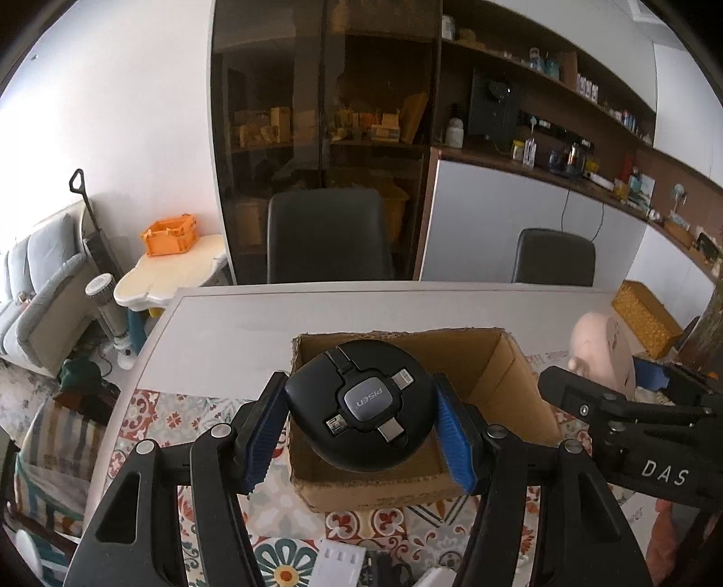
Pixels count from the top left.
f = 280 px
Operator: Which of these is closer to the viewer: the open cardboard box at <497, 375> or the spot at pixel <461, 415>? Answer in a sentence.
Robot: The closer one is the spot at pixel <461, 415>.
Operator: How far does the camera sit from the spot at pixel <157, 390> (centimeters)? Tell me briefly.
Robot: Close to 35.8 centimetres.
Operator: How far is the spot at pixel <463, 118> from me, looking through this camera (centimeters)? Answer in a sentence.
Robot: The depth is 104.6 centimetres.
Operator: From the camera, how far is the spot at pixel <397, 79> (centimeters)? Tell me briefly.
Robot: Roughly 77.8 centimetres.
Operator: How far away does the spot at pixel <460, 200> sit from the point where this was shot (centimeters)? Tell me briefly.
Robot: About 94.0 centimetres.
